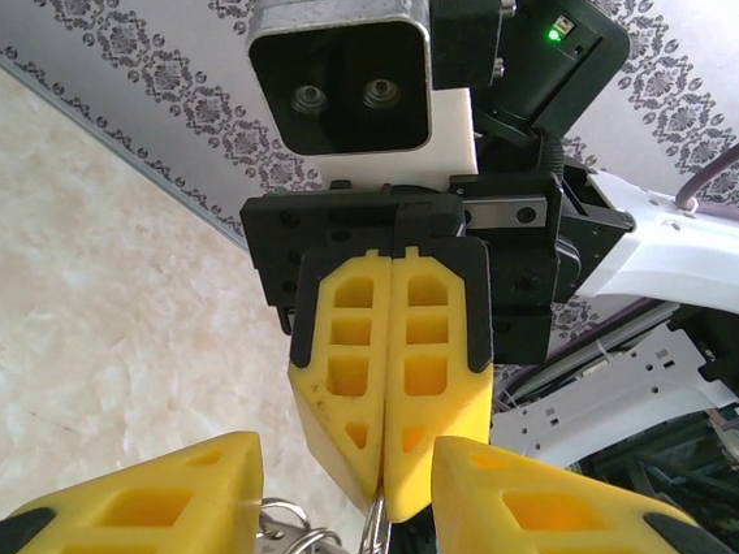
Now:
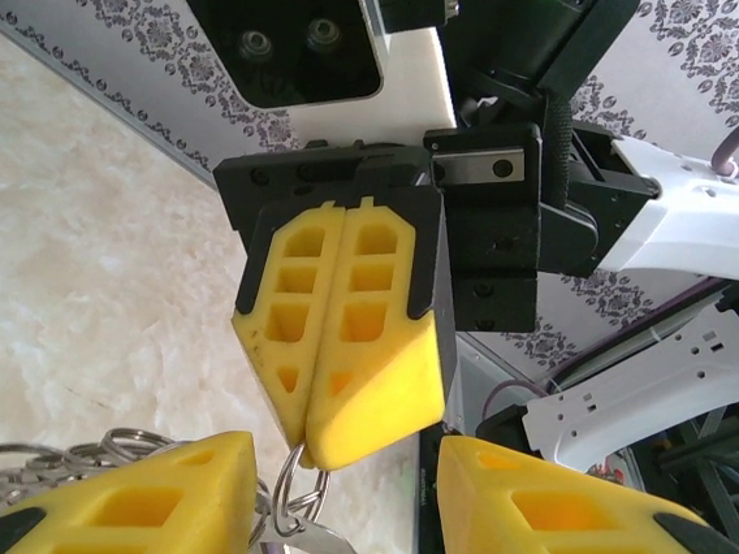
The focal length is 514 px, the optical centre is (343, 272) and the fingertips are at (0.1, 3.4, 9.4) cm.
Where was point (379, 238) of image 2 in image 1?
[426, 289]
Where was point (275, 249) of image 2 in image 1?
[323, 298]
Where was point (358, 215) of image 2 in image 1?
[405, 265]
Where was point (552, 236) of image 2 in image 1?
[560, 274]
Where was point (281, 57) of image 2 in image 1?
[333, 109]
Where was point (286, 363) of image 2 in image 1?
[354, 418]
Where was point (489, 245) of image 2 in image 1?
[509, 285]
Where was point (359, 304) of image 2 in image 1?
[419, 357]
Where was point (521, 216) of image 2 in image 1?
[538, 258]
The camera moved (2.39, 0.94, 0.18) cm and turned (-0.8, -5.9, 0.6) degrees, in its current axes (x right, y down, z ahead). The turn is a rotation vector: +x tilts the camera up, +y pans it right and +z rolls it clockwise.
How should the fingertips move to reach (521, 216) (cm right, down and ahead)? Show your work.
In image 1: (538, 258)
Lens distortion: small
Corrected for the turn = (538, 258) rotated by (0.8, 5.9, -0.6) degrees = (601, 248)
Parallax in x = 601 - 521 = 80 px
Pixels from centre = 601 - 343 = 258 px
Depth = (focal length * move right - pixels from centre * move ahead) / parallax = (514 * 2.39 - 258 * 0.18) / 80 = (1228.46 - 46.44) / 80 = 1182.02 / 80 = 14.8 cm
Right of the camera = (x - centre x) * depth / focal length = (521 - 343) * 14.8 / 514 = 5.1 cm
Down from the camera = (y - centre y) * depth / focal length = (216 - 272) * 14.8 / 514 = -1.6 cm
From the fingertips = (right, down, depth) - fingertips = (5.1, -1.6, 14.8) - (0.1, 3.4, 9.4) = (5.0, -5.0, 5.4) cm
Would closing now pinch that exact spot? no
